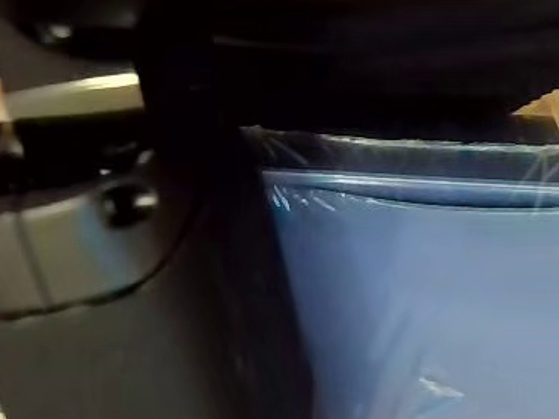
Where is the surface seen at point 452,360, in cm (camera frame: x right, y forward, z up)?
(3.2, 8.1, -2.8)

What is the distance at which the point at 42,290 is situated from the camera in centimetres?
5.3

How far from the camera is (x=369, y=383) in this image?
8.6 centimetres

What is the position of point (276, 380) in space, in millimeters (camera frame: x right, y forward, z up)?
(0, 68, -26)

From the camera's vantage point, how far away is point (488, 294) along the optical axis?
0.074m

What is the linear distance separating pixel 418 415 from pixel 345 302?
0.032m

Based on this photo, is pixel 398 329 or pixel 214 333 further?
pixel 398 329

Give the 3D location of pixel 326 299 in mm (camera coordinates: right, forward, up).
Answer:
(8, 80, -16)

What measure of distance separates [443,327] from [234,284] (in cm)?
4.1

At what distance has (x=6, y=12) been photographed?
0.055m

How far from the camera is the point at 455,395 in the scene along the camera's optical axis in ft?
0.276

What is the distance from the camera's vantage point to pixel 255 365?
6.3 centimetres

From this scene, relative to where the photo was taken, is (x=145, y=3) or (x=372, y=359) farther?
(x=372, y=359)

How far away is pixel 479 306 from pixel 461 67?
40mm

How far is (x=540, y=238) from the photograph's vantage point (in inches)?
2.67

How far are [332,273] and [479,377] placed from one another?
3.6 cm

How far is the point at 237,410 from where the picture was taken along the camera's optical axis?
60mm

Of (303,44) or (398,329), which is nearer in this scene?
(303,44)

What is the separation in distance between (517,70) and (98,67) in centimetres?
5.3

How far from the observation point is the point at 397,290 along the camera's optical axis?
3.01 inches

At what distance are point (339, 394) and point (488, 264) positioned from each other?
0.131 ft
